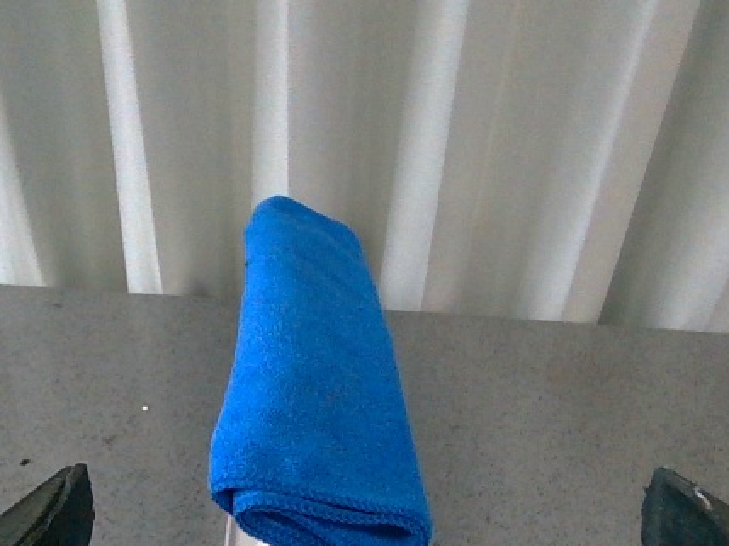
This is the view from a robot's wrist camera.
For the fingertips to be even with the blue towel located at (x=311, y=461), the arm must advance 6.6 in.
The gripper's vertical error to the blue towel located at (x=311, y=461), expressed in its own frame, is 5.1 in down.
